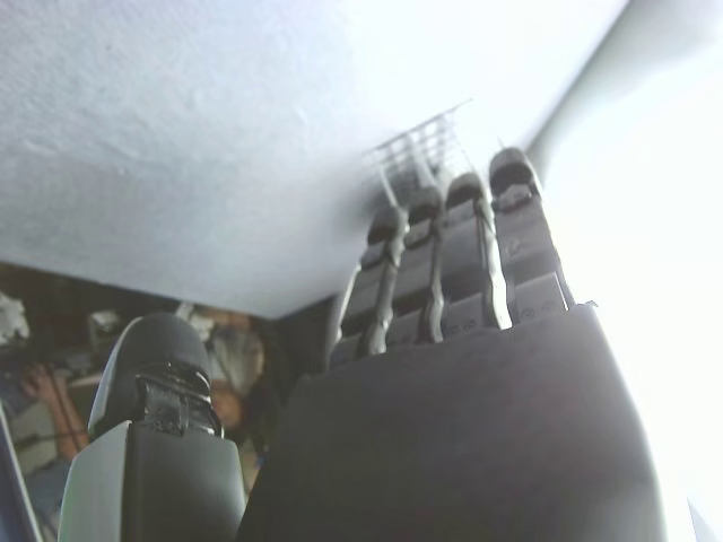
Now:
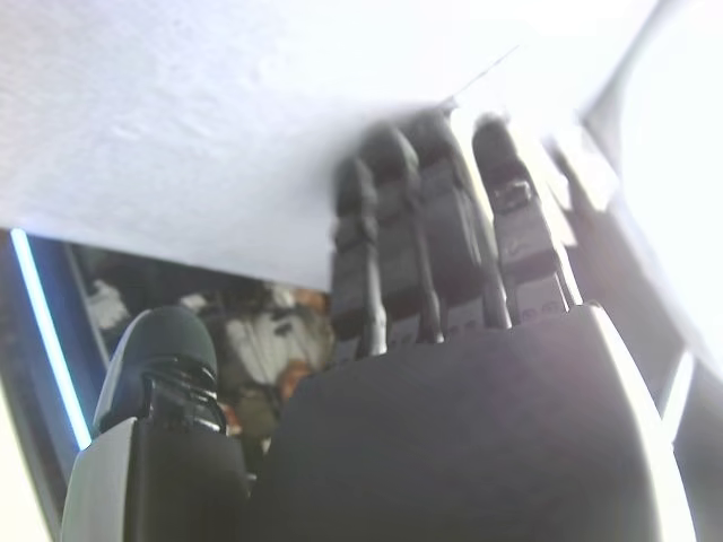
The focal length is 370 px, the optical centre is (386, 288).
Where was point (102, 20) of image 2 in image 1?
[21, 36]
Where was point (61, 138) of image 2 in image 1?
out of view
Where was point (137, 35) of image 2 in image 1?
[60, 54]
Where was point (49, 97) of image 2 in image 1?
out of view
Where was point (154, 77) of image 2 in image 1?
[75, 95]
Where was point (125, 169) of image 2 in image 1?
[34, 183]
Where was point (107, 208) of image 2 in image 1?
[9, 221]
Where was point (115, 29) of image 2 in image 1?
[36, 46]
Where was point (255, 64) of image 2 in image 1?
[189, 94]
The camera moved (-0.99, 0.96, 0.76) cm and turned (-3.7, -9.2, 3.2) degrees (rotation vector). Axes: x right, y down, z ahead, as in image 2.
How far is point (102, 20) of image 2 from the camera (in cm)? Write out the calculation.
Match in image 1: (21, 36)
Lens distortion: too large to triangulate
Depth by eye ~ 16.6 cm
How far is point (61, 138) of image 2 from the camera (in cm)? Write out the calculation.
Match in image 1: out of view, so can't triangulate
Depth by eye ~ 20.7 cm
